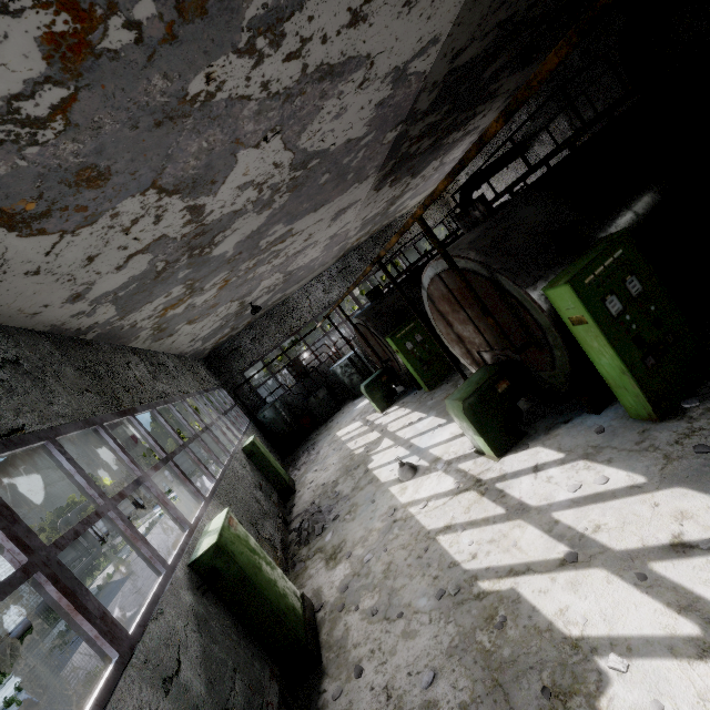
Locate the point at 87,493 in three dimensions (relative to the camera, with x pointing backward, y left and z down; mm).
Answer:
(-4512, 3405, 1755)

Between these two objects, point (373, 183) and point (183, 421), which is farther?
point (373, 183)

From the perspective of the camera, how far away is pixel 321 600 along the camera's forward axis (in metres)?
6.65

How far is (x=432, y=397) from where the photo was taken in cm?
1191

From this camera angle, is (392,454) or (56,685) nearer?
(392,454)

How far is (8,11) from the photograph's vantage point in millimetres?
2404

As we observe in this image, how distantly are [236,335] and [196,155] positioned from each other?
15817mm

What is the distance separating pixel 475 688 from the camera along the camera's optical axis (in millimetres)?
3723

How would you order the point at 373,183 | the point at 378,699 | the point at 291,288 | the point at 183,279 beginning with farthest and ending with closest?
the point at 291,288 > the point at 373,183 > the point at 183,279 > the point at 378,699

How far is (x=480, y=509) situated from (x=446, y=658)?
2240mm

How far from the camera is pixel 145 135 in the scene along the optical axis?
4051 millimetres

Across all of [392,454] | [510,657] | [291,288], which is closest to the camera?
[510,657]

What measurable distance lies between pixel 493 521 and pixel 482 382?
2.47 metres

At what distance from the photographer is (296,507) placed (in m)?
11.6

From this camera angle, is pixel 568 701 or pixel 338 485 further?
pixel 338 485

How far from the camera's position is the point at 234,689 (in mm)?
4172

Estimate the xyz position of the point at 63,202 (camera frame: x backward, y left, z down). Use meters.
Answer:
(-4.09, 3.35, -1.76)

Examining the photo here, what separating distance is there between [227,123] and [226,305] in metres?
8.87

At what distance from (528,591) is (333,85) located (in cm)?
762

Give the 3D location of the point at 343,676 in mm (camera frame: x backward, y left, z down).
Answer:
(-4918, 161, 4449)

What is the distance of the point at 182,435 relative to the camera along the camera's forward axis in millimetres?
52312

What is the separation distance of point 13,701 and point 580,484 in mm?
22369

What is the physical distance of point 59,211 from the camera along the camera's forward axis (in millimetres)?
4152
